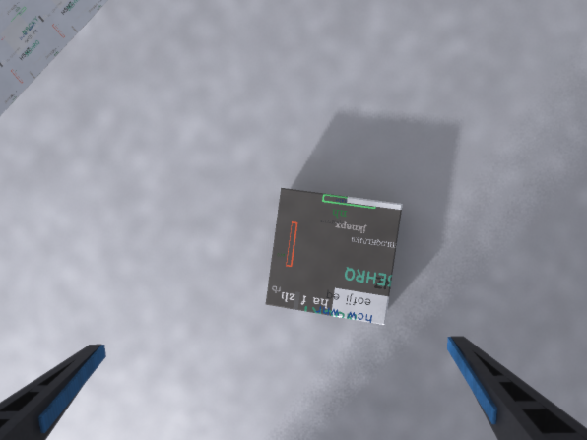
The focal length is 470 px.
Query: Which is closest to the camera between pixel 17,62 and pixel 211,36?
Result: pixel 211,36
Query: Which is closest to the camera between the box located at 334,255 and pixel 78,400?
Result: the box located at 334,255
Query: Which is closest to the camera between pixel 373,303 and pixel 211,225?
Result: pixel 373,303
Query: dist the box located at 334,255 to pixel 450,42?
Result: 13.7 centimetres
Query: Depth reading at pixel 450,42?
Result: 26.4 centimetres
